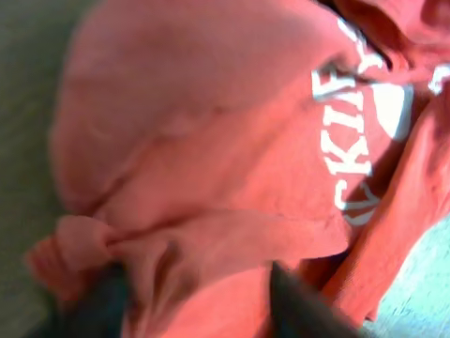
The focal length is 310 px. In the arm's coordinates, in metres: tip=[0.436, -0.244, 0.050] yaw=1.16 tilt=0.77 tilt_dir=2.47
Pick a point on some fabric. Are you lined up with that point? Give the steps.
Fabric: pixel (257, 148)
Where the gripper would land, going straight down: (186, 275)
Error right in the image ≈ 0.033 m
Error up in the image ≈ 0.052 m
Image right, in the arm's axes = (cos(yaw), sin(yaw)) = (cos(1.16), sin(1.16)) = (0.399, 0.917)
Image up, in the arm's axes = (-sin(yaw), cos(yaw)) = (-0.917, 0.399)
Move = error right × image right + error up × image up = 0.033 × (0.399, 0.917) + 0.052 × (-0.917, 0.399) = (-0.035, 0.051) m
New position = tip + move = (0.436, -0.244) + (-0.035, 0.051) = (0.401, -0.193) m
Length of the move = √((-0.035)² + 0.051²) = 0.062 m
Lined up (within 0.02 m)? 0.062 ≥ 0.02, so no
